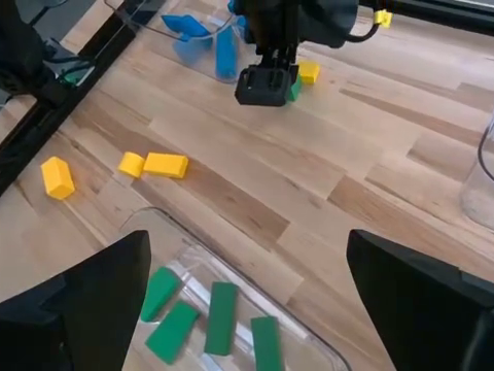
Does the green block @ <168, 338> lie within 50 cm of the gripper's fingertips in a direct line? Return JSON. Answer: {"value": true}
With the green block @ <168, 338> as the goal, is the required motion of the green bar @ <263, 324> to the left or to the right in the image? Return JSON. Answer: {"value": "left"}
Advancing 44 cm: do the gripper fingertips stop short of the green bar? Return JSON. Answer: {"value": false}
